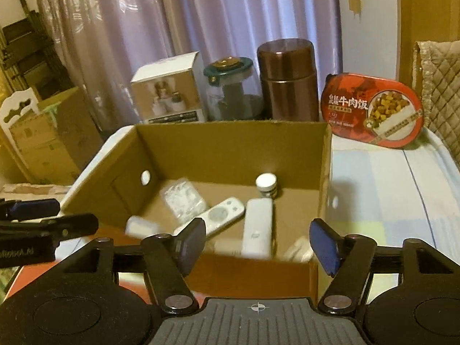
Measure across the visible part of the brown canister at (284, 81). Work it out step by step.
Actual size ~ 10.6 cm
Opposite edges: (261, 84), (316, 78)
Apparent size = sqrt((316 - 261)**2 + (84 - 78)**2) = 55 px
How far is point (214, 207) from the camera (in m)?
0.415
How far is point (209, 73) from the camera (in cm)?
50.3
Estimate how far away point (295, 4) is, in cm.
114.0
